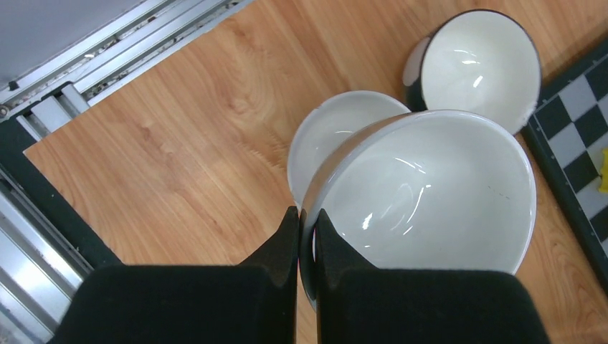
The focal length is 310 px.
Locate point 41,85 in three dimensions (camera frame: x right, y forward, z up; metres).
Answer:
(-0.248, 0.283, 0.083)

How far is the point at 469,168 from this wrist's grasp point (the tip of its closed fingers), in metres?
0.086

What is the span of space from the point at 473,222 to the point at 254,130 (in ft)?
0.637

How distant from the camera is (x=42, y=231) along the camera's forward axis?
0.856 ft

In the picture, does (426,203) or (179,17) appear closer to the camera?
(426,203)

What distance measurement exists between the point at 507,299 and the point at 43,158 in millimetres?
328

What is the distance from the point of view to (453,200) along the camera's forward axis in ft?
0.551

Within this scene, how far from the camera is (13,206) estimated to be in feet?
0.833

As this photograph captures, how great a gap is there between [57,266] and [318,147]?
249mm

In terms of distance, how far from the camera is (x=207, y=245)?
286 mm

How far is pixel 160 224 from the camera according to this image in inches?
10.89

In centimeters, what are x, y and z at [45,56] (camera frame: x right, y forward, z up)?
(-24.4, 28.2, 10.9)

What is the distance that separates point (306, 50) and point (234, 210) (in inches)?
6.39

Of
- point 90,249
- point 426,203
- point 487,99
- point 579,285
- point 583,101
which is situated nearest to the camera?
point 426,203

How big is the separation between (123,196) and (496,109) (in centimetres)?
34.9

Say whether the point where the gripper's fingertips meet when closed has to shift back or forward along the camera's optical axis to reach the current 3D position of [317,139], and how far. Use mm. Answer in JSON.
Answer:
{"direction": "forward", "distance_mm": 92}

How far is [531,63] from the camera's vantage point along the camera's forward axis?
0.854 feet

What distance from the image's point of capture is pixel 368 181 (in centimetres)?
16.8

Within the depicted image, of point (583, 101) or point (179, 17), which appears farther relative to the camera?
point (583, 101)

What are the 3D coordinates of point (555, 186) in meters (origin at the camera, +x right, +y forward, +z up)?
(0.270, 0.336, -0.013)

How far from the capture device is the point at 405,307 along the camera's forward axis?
31mm

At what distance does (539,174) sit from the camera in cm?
34.6

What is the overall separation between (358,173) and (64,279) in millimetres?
279

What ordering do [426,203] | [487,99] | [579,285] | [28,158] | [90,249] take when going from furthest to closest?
[579,285] → [487,99] → [90,249] → [28,158] → [426,203]

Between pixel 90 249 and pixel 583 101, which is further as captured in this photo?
pixel 583 101

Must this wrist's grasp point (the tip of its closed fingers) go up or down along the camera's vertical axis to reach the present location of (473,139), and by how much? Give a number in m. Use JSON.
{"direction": "up", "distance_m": 0.035}

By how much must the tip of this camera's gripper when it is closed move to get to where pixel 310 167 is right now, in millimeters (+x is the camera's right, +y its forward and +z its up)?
(1, 94, 25)
